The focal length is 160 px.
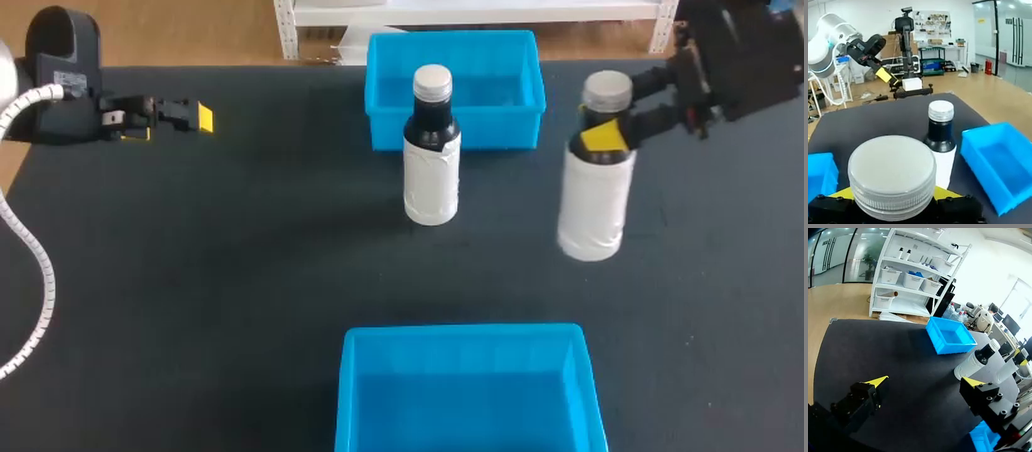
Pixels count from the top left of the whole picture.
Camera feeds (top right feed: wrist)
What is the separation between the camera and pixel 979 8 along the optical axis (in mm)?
3844

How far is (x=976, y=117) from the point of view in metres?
0.61

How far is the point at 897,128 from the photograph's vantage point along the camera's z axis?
55.4 cm

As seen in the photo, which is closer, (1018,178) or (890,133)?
(1018,178)

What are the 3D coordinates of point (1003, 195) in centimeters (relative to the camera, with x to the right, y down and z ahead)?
(16.4, 15.3, 24.1)

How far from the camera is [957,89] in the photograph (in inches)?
122.39

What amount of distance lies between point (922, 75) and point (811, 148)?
3693 mm

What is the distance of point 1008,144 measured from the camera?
1.377 ft

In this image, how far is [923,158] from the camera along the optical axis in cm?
7.9

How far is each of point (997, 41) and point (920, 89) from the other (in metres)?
2.84

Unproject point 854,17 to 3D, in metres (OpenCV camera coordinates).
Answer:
(-1.603, -2.544, 3.377)

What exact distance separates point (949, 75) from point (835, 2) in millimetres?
3670

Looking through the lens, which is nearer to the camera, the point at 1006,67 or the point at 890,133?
the point at 890,133

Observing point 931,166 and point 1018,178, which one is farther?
point 1018,178

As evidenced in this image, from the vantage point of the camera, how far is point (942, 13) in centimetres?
397.3

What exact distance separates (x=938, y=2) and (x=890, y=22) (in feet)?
5.00

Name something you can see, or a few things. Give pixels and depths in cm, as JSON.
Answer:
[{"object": "cap", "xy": [892, 176], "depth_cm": 6.7}]

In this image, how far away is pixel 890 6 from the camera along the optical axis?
3515 mm
